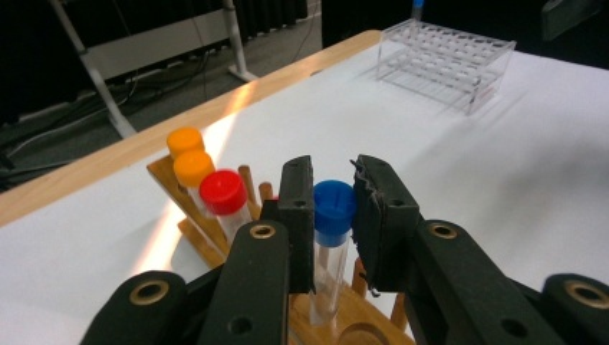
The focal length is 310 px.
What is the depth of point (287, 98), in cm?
47.0
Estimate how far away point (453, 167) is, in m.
0.337
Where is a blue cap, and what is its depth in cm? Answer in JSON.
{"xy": [332, 191], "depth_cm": 9.9}
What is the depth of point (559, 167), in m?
0.326
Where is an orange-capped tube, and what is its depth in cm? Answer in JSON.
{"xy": [184, 140], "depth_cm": 18.6}
